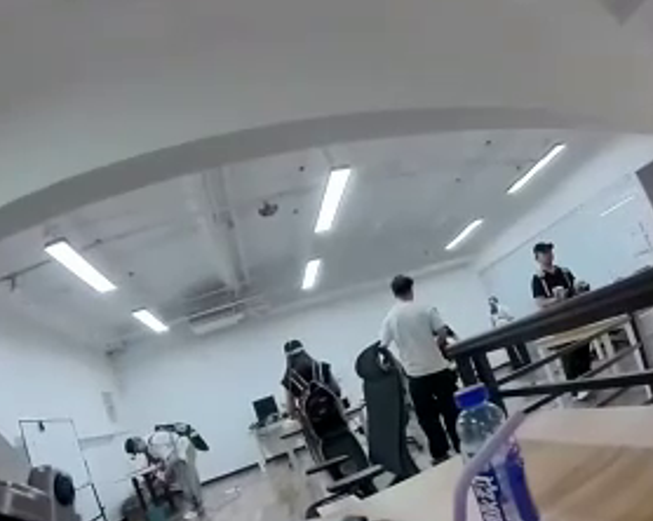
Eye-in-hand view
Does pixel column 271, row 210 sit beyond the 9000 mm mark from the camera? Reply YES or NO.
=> NO.
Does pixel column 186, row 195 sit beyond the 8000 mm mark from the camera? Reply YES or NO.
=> NO.
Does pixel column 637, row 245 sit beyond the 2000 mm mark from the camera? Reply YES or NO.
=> YES.
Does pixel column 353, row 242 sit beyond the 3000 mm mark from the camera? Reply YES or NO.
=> YES.
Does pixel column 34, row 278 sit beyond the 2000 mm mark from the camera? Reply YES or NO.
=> YES.
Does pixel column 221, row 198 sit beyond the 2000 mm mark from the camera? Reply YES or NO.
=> YES.
